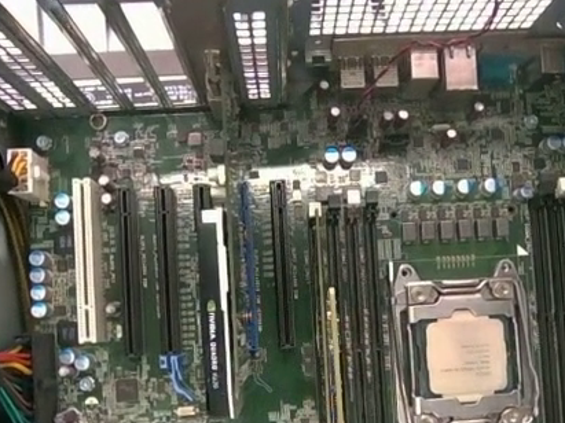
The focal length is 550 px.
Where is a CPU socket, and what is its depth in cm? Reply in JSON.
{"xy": [462, 361], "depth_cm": 29.2}
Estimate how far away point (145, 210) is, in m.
0.29
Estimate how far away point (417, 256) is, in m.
0.30
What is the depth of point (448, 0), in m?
0.24
